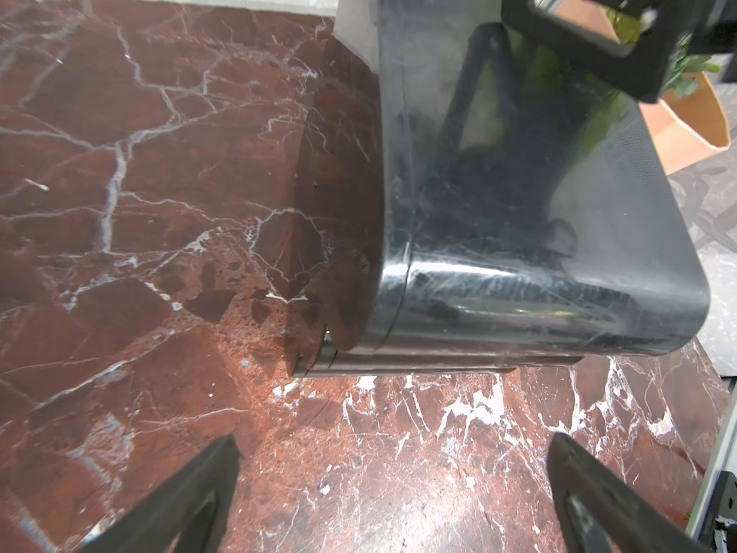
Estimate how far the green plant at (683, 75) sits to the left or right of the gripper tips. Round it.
Right by 29 centimetres.
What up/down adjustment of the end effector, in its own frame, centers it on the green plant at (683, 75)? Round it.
Up by 11 centimetres.
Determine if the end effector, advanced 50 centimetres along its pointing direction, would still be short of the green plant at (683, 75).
No.
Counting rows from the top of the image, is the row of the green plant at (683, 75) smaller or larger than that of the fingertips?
Smaller.
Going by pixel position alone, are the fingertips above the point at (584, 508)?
Yes.
